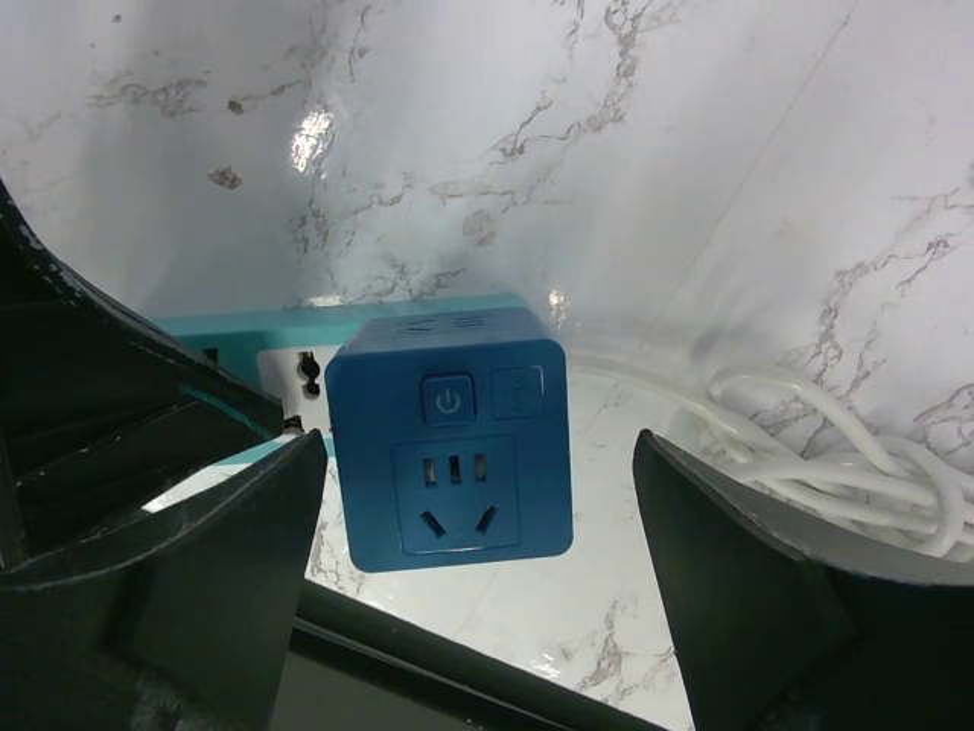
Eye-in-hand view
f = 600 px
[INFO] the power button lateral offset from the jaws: 0.7cm left.
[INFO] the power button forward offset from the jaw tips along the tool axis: 0.7cm.
